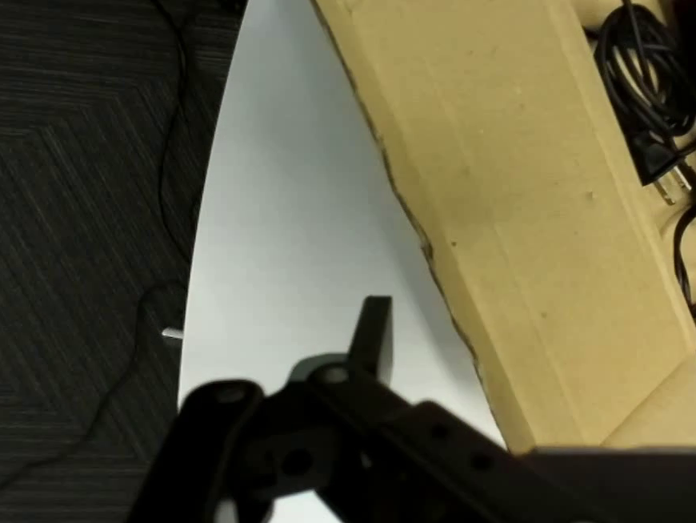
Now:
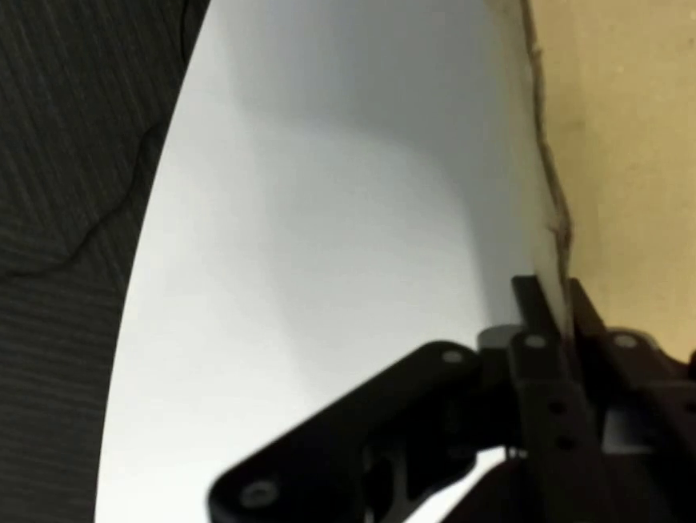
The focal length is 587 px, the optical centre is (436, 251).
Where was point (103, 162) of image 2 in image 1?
[106, 335]
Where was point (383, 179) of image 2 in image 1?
[361, 268]
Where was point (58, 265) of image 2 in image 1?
[75, 444]
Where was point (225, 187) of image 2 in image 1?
[243, 303]
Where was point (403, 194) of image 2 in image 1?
[379, 276]
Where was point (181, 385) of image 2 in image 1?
hidden
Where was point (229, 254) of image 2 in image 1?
[255, 354]
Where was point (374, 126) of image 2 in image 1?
[346, 231]
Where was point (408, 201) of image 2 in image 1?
[384, 280]
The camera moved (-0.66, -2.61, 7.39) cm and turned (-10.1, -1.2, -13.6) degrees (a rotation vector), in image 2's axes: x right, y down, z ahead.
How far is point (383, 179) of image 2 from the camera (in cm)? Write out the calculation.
In image 1: (361, 268)
Lens distortion: small
Without the rotation = (361, 268) rotated by (10.1, 1.2, 13.6) degrees = (383, 148)
Disparity in y = 148 - 179 = -31 px
Pixels from centre = 148 - 251 = -103 px
Depth = (focal length * move down - pixels from centre * move ahead) / disparity = (587 * (-2.61) - (-103) * 7.39) / (-31) = (-1532.07 - (-761.17)) / (-31) = -770.9 / (-31) = 24.9 cm
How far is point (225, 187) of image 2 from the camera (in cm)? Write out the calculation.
In image 1: (243, 303)
Lens distortion: small
Without the rotation = (243, 303) rotated by (10.1, 1.2, 13.6) degrees = (261, 155)
Disparity in x = 261 - 225 = 36 px
Pixels from centre = 261 - 436 = -175 px
Depth = (focal length * move right - pixels from centre * move ahead) / disparity = (587 * (-0.66) - (-175) * 7.39) / 36 = (-387.42 - (-1293.25)) / 36 = 905.83 / 36 = 25.2 cm
